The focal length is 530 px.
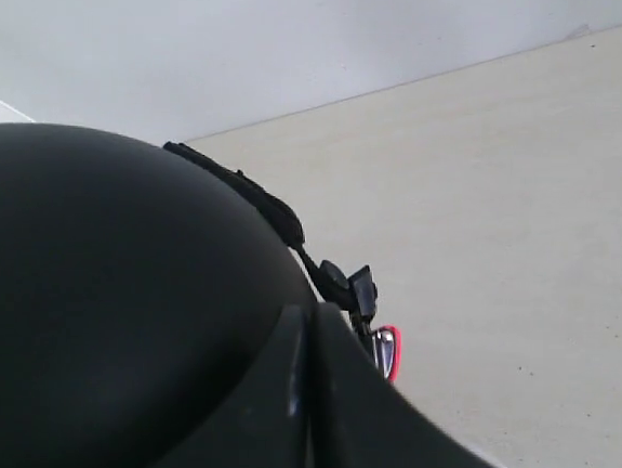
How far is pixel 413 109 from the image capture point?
588 mm

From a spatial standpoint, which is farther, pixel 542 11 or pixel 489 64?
pixel 489 64

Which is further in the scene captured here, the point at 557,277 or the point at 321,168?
the point at 321,168

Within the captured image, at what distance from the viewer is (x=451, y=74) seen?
0.57m

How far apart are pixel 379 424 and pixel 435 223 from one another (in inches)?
17.18

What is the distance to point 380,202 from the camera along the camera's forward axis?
1.819ft

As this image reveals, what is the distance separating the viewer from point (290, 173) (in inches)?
26.81

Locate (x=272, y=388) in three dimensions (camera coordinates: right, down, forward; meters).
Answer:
(-0.006, 0.024, 0.084)

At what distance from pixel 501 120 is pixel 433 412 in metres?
0.27

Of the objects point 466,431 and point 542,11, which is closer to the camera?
point 466,431

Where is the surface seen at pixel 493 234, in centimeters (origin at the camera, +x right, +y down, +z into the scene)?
(15.3, 0.0, 45.1)

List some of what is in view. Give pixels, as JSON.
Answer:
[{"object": "strap buckle", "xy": [384, 348]}, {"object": "helmet shell", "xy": [104, 290]}]

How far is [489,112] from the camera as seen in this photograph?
516mm

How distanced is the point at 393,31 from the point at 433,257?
226mm

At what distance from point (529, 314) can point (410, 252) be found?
126mm

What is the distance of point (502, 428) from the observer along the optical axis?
1.236ft

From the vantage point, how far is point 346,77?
59.8 centimetres

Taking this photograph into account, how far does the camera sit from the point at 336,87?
618mm
